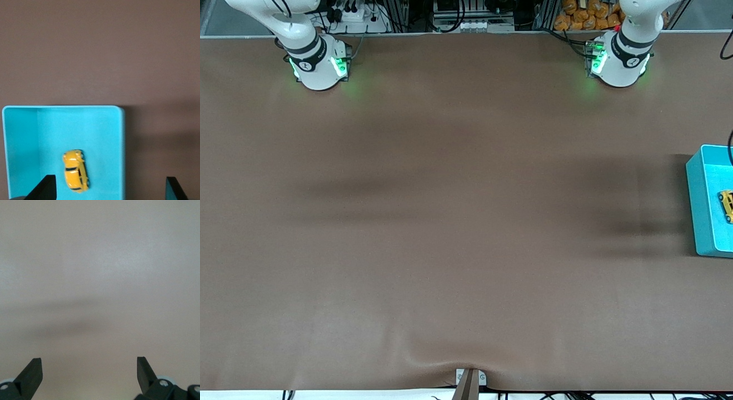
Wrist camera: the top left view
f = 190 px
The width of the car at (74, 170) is 5 centimetres.
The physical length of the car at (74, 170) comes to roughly 10 centimetres.
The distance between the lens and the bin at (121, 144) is 34 centimetres.
